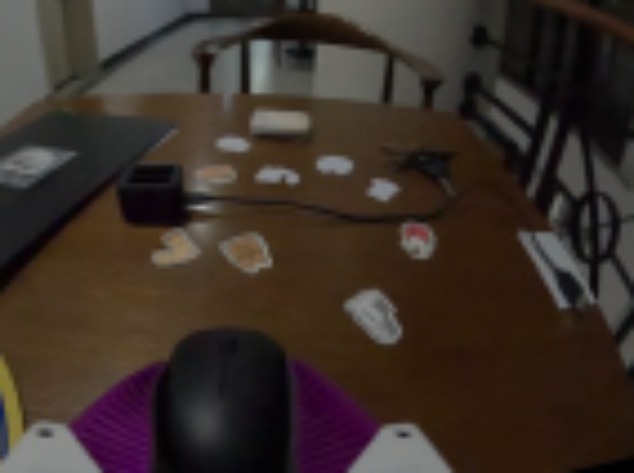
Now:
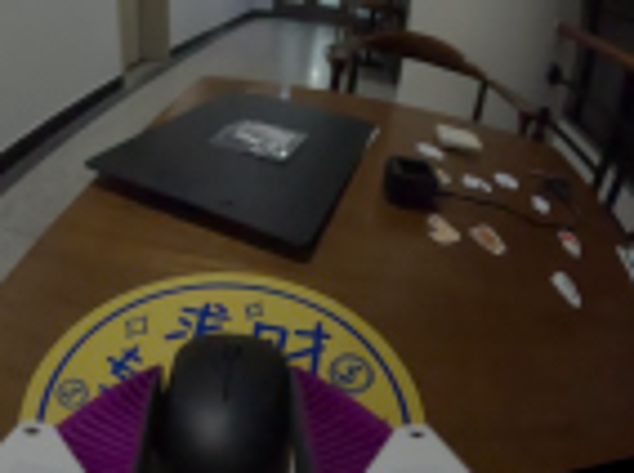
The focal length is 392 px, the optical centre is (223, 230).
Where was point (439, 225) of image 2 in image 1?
[176, 241]
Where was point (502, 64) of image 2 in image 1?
[414, 34]
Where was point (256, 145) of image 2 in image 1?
[15, 174]
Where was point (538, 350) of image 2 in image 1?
hidden
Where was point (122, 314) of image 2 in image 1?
out of view
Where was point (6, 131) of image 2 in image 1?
out of view
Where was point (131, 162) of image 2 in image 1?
out of view
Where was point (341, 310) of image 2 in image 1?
out of view
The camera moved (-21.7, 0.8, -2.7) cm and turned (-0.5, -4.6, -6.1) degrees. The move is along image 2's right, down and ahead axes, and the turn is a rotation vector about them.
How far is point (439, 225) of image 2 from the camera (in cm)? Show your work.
In image 1: (176, 241)
Lens distortion: too large to triangulate
Depth by eye ≈ 32.9 cm
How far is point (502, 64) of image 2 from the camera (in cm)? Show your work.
In image 1: (414, 34)
Lens distortion: too large to triangulate
Depth by eye ≈ 109.7 cm
